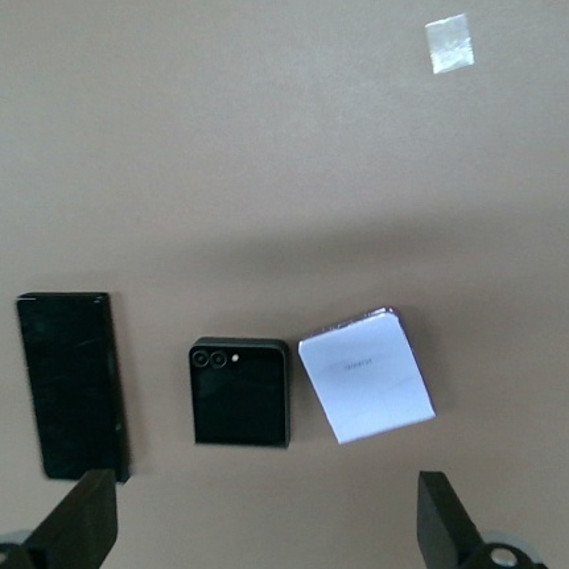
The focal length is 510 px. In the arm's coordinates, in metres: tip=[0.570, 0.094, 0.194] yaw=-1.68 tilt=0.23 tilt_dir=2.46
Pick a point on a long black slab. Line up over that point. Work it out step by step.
Long black slab: at (73, 383)
Where the gripper would land: (322, 296)
Offset right in the picture ≈ -0.190 m
Offset up in the picture ≈ -0.068 m
Picture right, in the arm's axes = (cos(yaw), sin(yaw)) = (cos(-1.68), sin(-1.68)) = (-0.109, -0.994)
Picture up, in the arm's axes = (-sin(yaw), cos(yaw)) = (0.994, -0.109)
Move = offset right × picture right + offset up × picture up = -0.190 × (-0.109, -0.994) + (-0.068) × (0.994, -0.109) = (-0.047, 0.196) m
New position = tip + move = (0.570, 0.094) + (-0.047, 0.196) = (0.523, 0.290) m
Distance to move = √((-0.047)² + 0.196²) = 0.202 m
Lined up before the move (within 0.02 m)? 0.202 ≥ 0.02, so no
